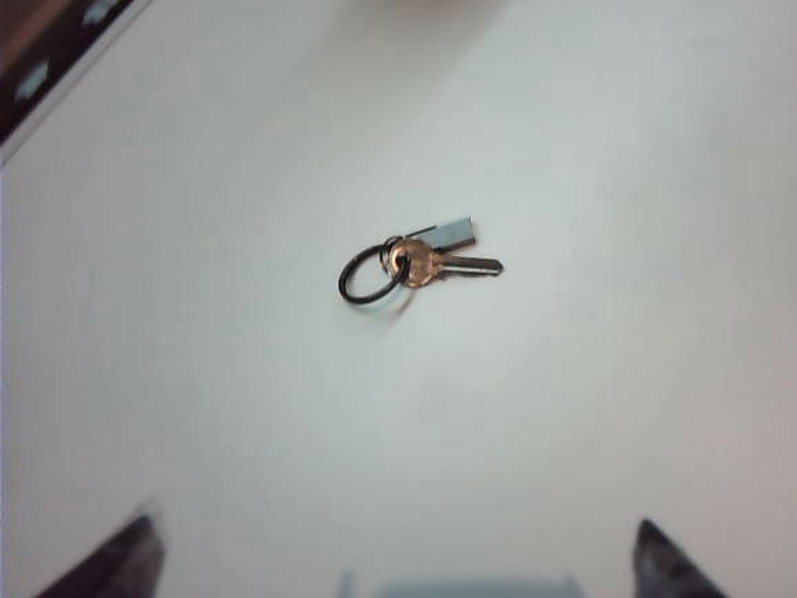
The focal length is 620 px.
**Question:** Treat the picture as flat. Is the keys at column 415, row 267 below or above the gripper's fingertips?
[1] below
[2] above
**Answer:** [2]

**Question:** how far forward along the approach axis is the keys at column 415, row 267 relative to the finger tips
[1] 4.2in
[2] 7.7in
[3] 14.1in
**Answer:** [2]

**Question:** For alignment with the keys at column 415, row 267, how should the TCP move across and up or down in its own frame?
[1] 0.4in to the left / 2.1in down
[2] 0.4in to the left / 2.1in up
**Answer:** [1]

